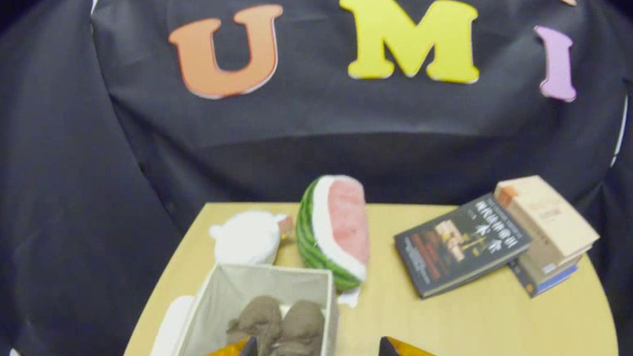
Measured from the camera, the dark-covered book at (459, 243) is 48 cm away.
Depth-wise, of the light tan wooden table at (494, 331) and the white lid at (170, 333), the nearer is the light tan wooden table.
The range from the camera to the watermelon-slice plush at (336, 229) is 50 cm.
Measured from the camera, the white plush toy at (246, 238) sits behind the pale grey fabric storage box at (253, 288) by 11 cm.
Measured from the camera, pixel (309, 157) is 78 cm away.
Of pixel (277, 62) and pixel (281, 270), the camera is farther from pixel (277, 62).
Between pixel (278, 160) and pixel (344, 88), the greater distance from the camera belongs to pixel (278, 160).
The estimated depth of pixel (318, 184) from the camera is 61 cm.
